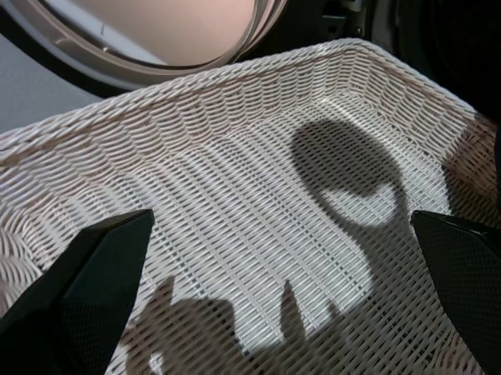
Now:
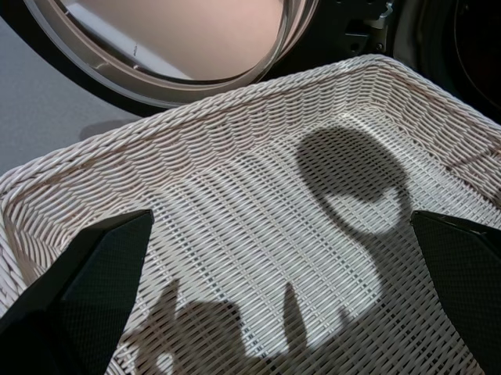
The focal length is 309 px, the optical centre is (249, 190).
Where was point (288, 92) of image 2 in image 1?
[264, 74]
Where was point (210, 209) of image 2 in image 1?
[186, 198]
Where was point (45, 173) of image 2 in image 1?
[1, 153]
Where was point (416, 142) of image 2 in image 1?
[394, 127]
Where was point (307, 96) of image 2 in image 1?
[284, 79]
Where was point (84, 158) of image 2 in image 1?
[44, 138]
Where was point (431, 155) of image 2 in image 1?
[409, 139]
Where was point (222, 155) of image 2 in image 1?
[196, 139]
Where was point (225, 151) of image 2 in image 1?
[199, 134]
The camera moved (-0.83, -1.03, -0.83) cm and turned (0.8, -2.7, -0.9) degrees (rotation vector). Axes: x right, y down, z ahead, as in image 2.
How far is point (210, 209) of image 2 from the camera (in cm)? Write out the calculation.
In image 1: (186, 198)
Lens distortion: small
With the camera's turn undone = (186, 198) rotated by (-0.8, 2.7, 0.9) degrees = (201, 201)
Disparity in x = 201 - 210 = -9 px, too small to triangulate
Estimated depth ≈ 27.7 cm
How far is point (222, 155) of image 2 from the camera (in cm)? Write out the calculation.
In image 1: (196, 139)
Lens distortion: small
With the camera's turn undone = (196, 139) rotated by (-0.8, 2.7, 0.9) degrees = (212, 143)
Disparity in y = 143 - 155 = -12 px
Pixels from centre = 143 - 190 = -47 px
Depth = (focal length * move down - pixels from centre * move ahead) / disparity = (309 * (-1.03) - (-47) * (-0.83)) / (-12) = (-318.27 - 39.01) / (-12) = -357.28 / (-12) = 29.8 cm
